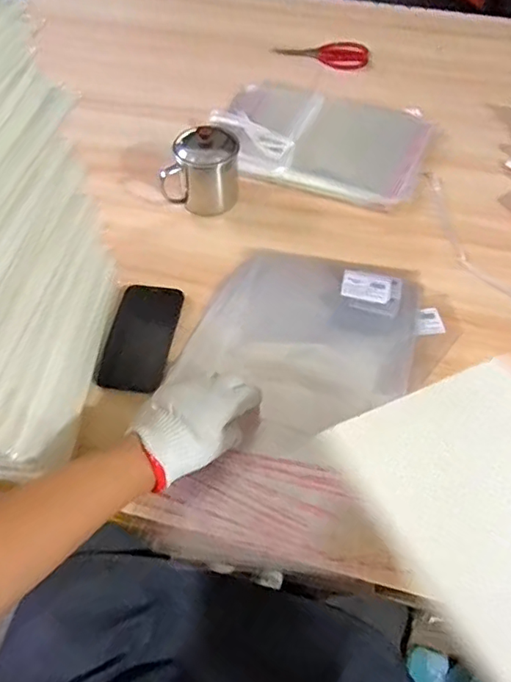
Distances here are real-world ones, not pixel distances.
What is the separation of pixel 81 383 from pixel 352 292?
348mm

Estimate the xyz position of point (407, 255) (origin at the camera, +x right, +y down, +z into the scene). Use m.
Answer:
(0.208, -0.118, 0.717)

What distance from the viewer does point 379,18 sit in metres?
1.048

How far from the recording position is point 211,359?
62.1cm

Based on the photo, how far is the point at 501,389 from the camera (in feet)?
1.453

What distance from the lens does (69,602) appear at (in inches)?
21.14

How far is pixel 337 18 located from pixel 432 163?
0.440 meters

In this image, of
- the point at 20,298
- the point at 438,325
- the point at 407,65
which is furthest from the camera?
the point at 407,65

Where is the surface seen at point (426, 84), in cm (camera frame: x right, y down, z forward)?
(31.2, -46.9, 95.5)

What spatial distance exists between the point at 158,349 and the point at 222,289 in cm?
11.5

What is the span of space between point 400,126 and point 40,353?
704 millimetres

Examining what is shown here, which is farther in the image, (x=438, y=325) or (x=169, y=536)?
(x=438, y=325)

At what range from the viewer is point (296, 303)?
66.5 centimetres

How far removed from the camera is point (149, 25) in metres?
1.035

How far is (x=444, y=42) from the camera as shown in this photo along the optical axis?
3.383ft

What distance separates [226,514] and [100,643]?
182 millimetres

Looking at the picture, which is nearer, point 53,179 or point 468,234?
point 53,179

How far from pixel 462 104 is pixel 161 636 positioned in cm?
94.3

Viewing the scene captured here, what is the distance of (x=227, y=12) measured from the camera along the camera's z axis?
3.438 ft

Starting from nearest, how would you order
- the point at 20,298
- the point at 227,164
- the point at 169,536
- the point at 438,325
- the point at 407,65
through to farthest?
the point at 20,298, the point at 169,536, the point at 438,325, the point at 227,164, the point at 407,65

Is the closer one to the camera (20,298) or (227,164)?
(20,298)

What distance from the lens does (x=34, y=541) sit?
1.266ft

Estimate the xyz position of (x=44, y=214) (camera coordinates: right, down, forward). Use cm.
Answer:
(-17.4, -10.4, 42.9)
